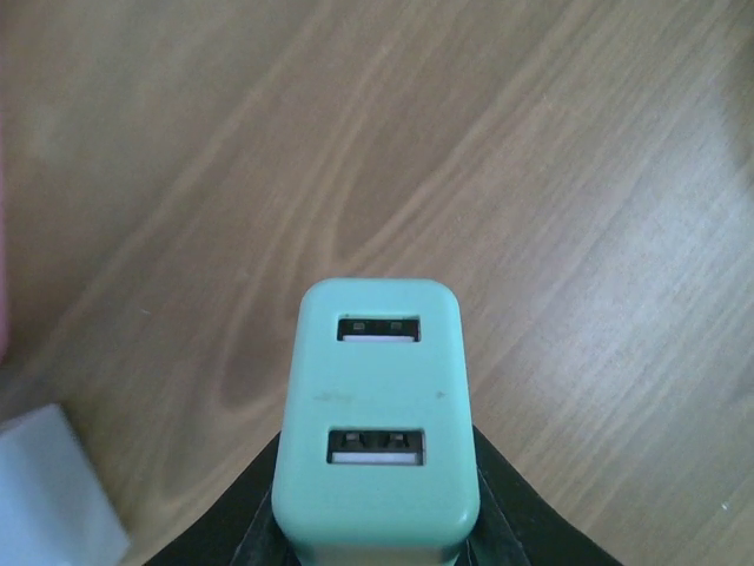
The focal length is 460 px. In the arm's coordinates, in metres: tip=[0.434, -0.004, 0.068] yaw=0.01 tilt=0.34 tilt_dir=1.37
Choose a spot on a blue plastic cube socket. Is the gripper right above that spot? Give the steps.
Blue plastic cube socket: at (344, 513)
Spot straight below the gripper: (365, 376)
Error right in the picture ≈ -0.007 m
Error up in the picture ≈ 0.011 m, ignoring height (the point only appears below the landing spot because of the viewpoint)
Picture right, in the arm's axes = (cos(yaw), sin(yaw)) = (cos(0.01), sin(0.01)) = (1.000, 0.010)
Picture up, in the arm's axes = (-sin(yaw), cos(yaw)) = (-0.010, 1.000)
Move = error right · picture right + error up · picture up = -0.007 · (1.000, 0.010) + 0.011 · (-0.010, 1.000) = (-0.007, 0.011) m
Target = tip + move = (0.434, -0.004) + (-0.007, 0.011) = (0.427, 0.007) m
Length of the move = √((-0.007)² + 0.011²) = 0.013 m
Lined up (within 0.02 m)? 0.013 < 0.02, so yes
